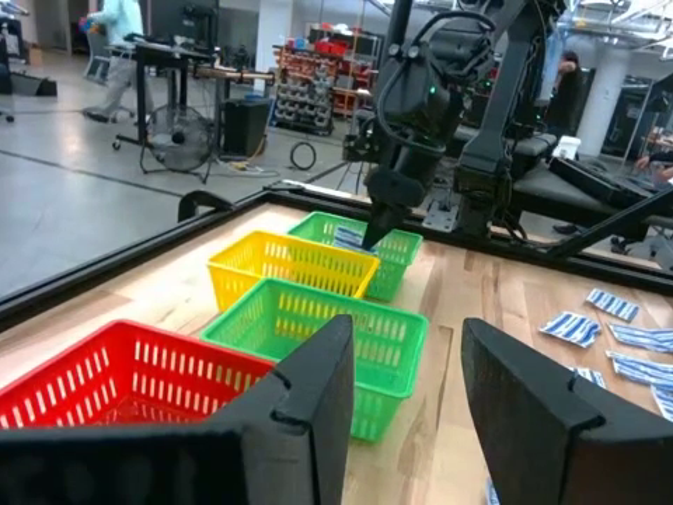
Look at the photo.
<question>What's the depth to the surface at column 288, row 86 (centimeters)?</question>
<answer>Somewhere near 407 cm.</answer>
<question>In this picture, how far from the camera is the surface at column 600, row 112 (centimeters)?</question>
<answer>Close to 344 cm.</answer>
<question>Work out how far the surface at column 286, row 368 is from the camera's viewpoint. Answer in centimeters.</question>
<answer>8 cm.</answer>
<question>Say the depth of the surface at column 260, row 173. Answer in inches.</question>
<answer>It's about 139 in away.</answer>
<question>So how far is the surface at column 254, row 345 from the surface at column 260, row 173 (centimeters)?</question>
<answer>Estimated: 324 cm.</answer>
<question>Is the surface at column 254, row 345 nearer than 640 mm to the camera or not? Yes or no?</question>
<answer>Yes</answer>
